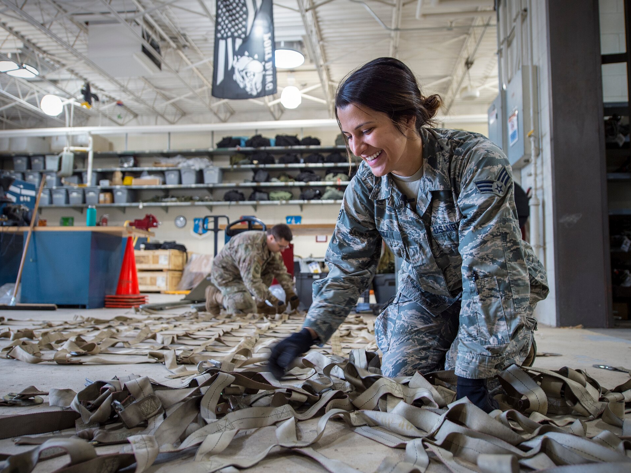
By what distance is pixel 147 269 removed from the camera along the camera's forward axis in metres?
9.74

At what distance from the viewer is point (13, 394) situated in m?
1.30

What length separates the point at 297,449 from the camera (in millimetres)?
936

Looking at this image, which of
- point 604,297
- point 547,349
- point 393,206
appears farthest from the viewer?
point 604,297

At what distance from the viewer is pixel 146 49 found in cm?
887

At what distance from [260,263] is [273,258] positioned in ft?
0.84

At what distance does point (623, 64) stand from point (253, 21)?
391 cm

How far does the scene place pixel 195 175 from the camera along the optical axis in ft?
36.3

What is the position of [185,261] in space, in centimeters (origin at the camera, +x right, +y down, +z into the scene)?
(-308, 60, 1037)

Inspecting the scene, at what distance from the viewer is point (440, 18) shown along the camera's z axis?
6.57 meters

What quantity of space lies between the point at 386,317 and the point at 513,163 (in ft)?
10.3

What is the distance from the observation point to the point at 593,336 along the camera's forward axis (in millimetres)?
2956

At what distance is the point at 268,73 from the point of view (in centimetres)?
499

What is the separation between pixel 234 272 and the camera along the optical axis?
15.3 ft

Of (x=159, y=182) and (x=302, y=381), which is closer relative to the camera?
(x=302, y=381)

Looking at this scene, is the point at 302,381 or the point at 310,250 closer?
the point at 302,381

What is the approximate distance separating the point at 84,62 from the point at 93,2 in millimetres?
2088

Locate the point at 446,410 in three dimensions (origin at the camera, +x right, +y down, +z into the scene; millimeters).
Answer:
(327, 436, 1090)

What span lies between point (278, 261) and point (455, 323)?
3.15 meters

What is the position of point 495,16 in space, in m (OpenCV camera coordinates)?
(2.99, -3.67, 7.26)

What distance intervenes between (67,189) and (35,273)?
6906 millimetres

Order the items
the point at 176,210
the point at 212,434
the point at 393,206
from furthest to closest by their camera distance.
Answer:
the point at 176,210
the point at 393,206
the point at 212,434
